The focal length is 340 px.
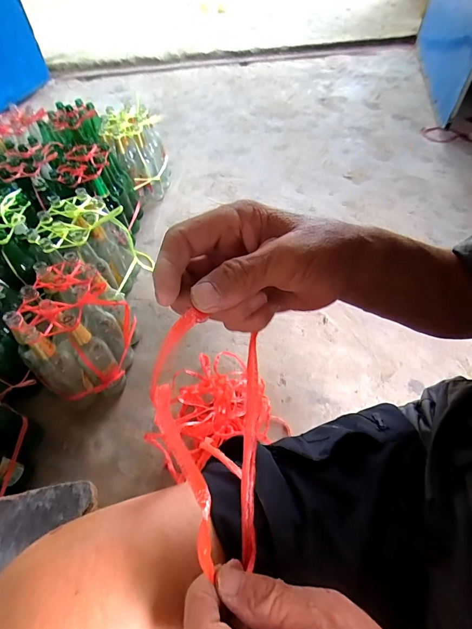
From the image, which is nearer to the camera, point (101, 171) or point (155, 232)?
point (101, 171)

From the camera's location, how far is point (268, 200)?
1.474 metres

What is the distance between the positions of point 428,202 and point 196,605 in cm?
147.1

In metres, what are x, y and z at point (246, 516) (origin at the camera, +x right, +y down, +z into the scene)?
(0.007, 0.139, 0.234)

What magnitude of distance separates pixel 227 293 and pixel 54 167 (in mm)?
1196

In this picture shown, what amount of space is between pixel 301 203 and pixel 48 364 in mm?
1144

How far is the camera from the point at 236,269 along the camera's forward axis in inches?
8.05

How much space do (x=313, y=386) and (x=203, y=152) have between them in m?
1.240

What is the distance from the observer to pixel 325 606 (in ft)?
0.572

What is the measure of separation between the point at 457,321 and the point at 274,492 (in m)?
0.247

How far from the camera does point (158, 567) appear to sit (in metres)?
0.213

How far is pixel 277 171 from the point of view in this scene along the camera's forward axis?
1.556 m

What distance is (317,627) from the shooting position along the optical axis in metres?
0.168

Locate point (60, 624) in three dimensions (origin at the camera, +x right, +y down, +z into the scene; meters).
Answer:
(-0.096, 0.171, 0.186)

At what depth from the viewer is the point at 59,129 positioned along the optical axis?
1301 mm

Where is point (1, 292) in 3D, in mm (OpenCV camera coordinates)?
(-554, -52, 800)

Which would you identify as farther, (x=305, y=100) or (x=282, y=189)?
(x=305, y=100)

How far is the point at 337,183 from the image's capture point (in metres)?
1.381

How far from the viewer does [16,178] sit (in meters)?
1.067

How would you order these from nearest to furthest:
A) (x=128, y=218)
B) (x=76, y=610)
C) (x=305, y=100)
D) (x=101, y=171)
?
1. (x=76, y=610)
2. (x=101, y=171)
3. (x=128, y=218)
4. (x=305, y=100)

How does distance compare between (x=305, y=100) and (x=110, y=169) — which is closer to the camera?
(x=110, y=169)

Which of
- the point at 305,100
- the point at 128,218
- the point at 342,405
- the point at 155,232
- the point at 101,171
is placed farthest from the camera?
the point at 305,100

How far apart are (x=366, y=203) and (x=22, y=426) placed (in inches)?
53.12
